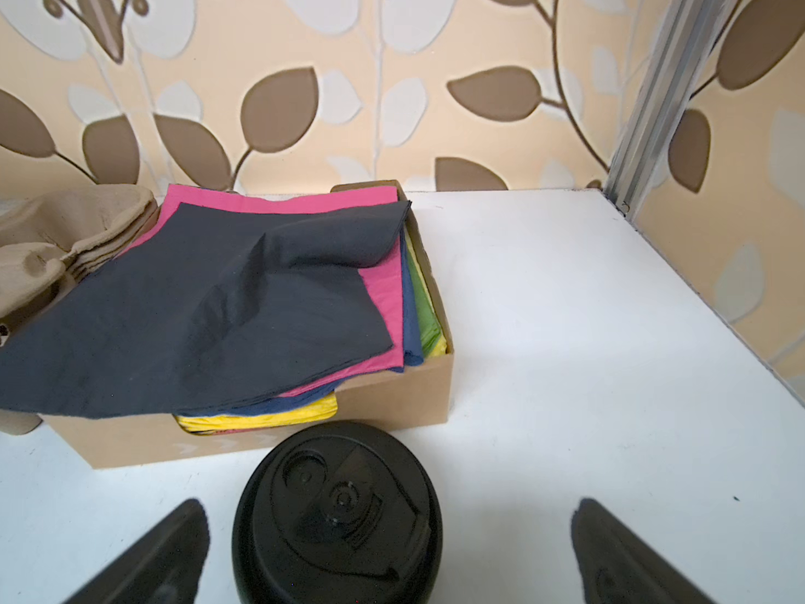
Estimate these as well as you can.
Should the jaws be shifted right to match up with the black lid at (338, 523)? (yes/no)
No.
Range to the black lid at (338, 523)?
The depth is 0.15m.
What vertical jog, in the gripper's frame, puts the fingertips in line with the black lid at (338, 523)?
The black lid at (338, 523) is 0.05m down.
